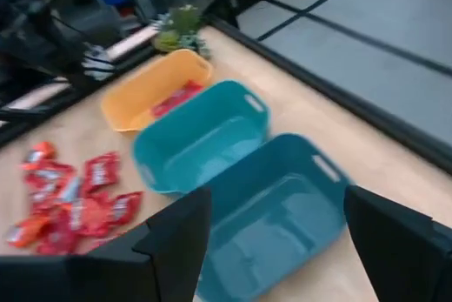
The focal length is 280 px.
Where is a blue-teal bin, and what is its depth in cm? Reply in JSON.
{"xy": [212, 130], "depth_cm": 51.4}
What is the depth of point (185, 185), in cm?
45.8
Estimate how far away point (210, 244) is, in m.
0.39
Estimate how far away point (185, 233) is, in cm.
7.6
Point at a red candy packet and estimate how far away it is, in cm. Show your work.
Position in the image: (102, 166)
Endpoints: (84, 178), (118, 165)
Size in the image = √((118 − 84)² + (178 − 165)²) = 36 px
Physical size ≈ 6.4 cm
Distance from the camera = focal length × physical size ÷ size in the image = 280 × 6.4 ÷ 36 = 49.8 cm
